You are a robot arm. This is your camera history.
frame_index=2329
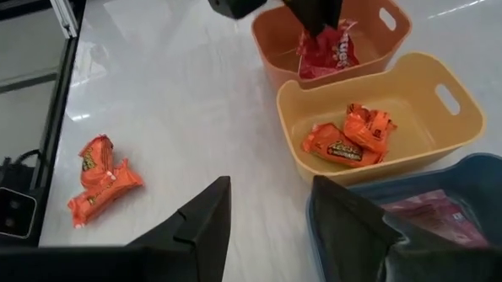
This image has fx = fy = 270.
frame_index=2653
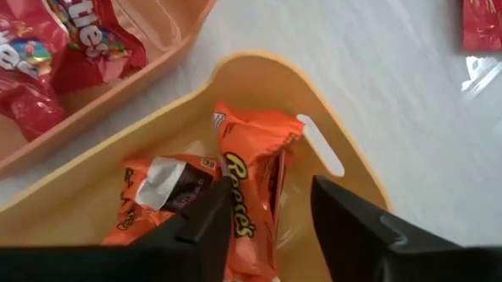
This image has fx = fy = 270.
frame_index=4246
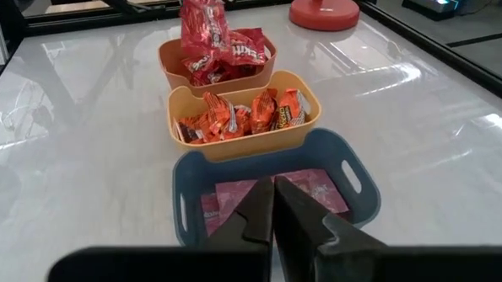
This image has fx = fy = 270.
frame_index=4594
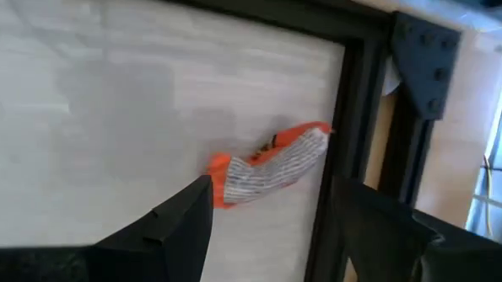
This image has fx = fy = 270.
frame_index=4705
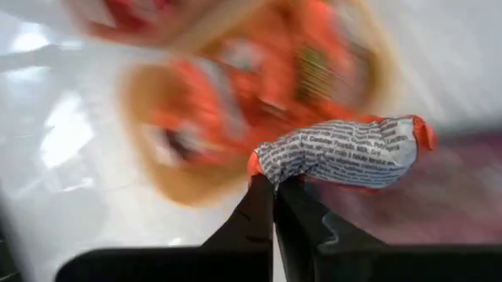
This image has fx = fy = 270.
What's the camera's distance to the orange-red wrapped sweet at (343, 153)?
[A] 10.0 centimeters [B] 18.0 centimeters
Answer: [A]
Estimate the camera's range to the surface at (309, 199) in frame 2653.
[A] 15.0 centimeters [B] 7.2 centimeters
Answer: [A]
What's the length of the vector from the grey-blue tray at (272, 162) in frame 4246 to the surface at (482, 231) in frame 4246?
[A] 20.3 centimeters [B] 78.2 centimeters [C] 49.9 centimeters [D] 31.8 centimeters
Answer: [A]
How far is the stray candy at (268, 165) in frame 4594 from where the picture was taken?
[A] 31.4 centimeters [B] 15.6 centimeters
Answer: [B]
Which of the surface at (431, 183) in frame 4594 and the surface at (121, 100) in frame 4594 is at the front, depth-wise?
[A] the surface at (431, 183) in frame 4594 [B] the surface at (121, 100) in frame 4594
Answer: [B]
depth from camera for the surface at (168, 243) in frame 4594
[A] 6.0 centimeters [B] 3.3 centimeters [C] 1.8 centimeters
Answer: [A]
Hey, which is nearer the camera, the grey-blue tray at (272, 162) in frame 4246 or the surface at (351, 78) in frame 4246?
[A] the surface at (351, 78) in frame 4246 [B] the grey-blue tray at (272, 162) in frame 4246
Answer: [B]
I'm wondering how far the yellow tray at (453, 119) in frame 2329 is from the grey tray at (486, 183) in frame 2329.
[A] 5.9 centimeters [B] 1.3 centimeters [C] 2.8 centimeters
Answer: [A]
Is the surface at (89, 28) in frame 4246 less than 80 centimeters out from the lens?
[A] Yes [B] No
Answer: [A]
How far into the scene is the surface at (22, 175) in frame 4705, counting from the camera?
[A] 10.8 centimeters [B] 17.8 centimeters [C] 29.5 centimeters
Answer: [C]
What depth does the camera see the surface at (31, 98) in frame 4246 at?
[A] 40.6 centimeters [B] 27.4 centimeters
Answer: [A]
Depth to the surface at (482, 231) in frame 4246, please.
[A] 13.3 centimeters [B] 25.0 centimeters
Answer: [B]
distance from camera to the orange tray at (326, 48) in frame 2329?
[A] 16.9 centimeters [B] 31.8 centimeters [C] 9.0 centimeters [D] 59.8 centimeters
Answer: [B]
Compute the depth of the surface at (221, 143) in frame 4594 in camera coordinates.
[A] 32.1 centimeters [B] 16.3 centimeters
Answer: [B]
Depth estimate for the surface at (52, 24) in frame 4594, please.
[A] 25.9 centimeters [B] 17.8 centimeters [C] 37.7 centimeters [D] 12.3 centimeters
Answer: [D]
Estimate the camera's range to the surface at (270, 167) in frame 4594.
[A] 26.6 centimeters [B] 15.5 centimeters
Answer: [B]
